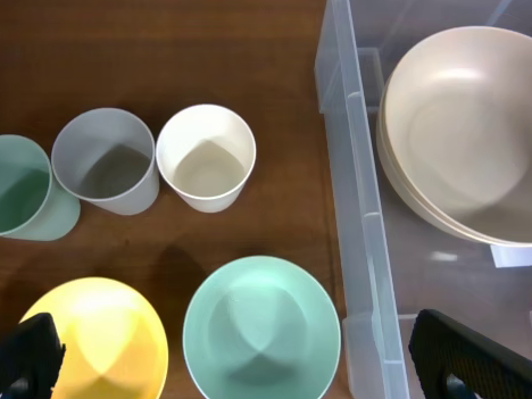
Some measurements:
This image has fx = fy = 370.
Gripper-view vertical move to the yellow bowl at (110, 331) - down
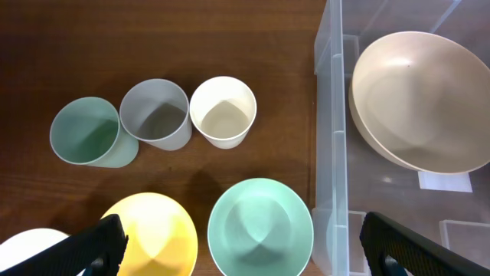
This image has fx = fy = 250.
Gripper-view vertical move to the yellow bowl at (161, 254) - down
